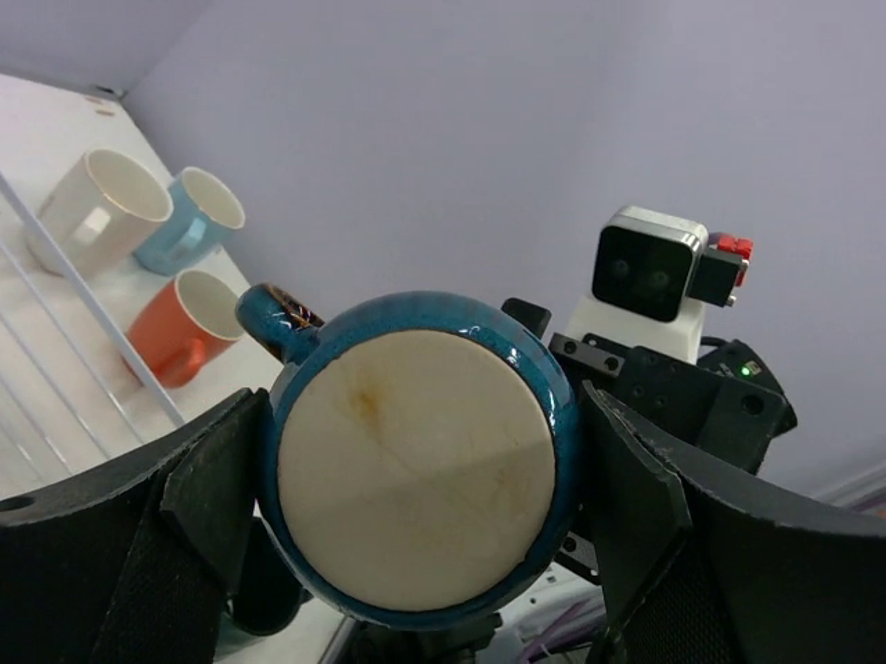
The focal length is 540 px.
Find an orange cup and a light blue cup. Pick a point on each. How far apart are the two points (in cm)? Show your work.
Orange cup: at (186, 325), depth ≈ 47.7 cm
Light blue cup: at (208, 215), depth ≈ 56.8 cm
Gap in the image plane ≈ 12.1 cm
Depth gap = 56.8 − 47.7 = 9.1 cm
Straight-line distance = √(gap in the image plane² + depth gap²) = √(12.1² + 9.1²) = 15.1 cm
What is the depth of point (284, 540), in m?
0.122
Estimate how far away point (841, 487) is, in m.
0.690
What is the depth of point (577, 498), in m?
0.126
